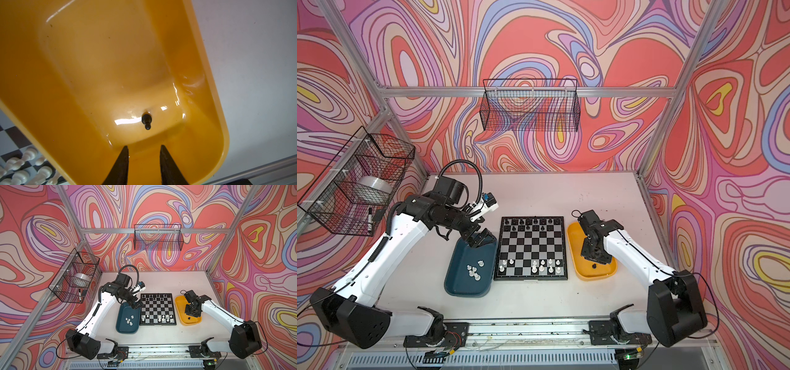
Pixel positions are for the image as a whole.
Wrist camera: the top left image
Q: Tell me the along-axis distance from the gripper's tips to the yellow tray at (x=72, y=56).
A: 7.7 cm
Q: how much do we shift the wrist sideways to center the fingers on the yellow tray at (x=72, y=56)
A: 8.8 cm left
